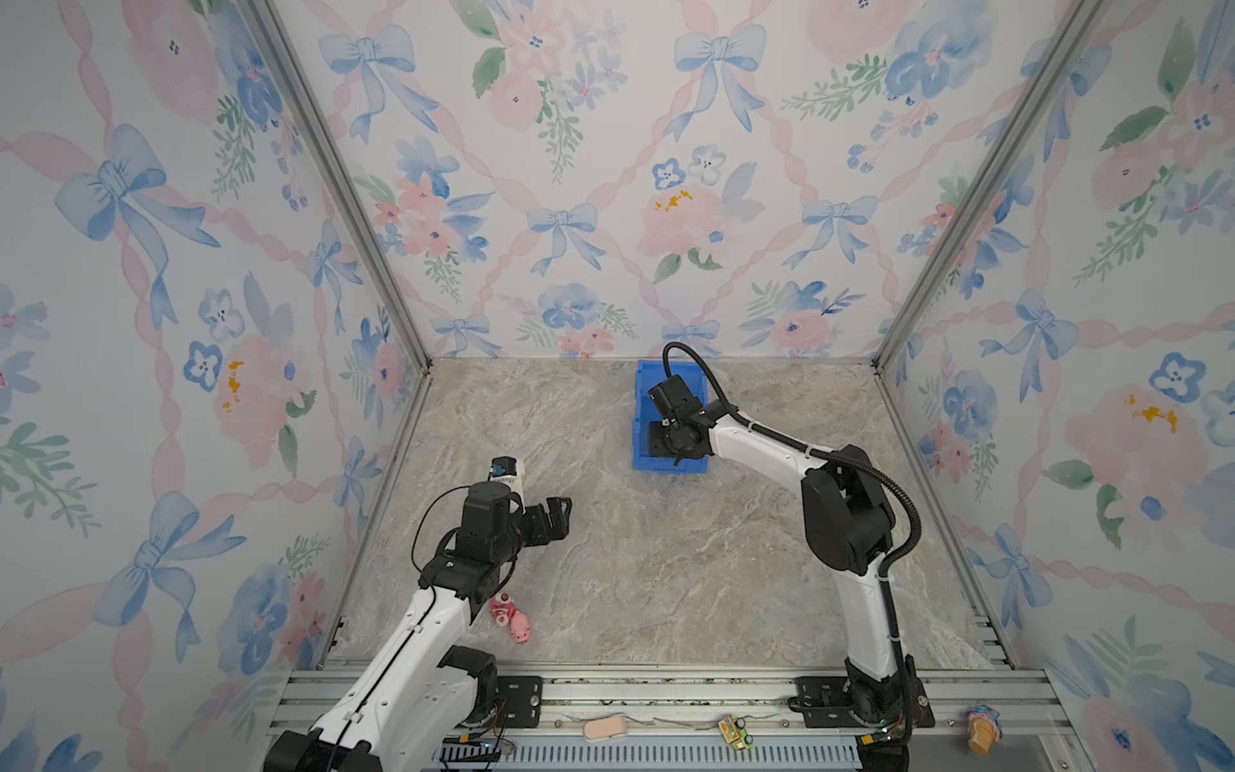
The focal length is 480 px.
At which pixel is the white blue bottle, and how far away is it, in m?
(505, 469), 0.742 m
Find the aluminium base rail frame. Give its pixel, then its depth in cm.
(597, 718), 73.0 cm
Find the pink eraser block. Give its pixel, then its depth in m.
(601, 727), 0.714 m
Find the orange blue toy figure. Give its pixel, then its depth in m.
(985, 724), 0.711 m
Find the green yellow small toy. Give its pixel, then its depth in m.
(733, 729), 0.711 m
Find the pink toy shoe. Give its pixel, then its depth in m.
(502, 608), 0.806 m
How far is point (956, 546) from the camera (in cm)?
96.8
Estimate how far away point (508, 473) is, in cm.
74.3
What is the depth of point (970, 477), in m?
0.953
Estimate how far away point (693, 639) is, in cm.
81.8
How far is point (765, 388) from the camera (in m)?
1.174
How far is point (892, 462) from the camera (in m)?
1.039
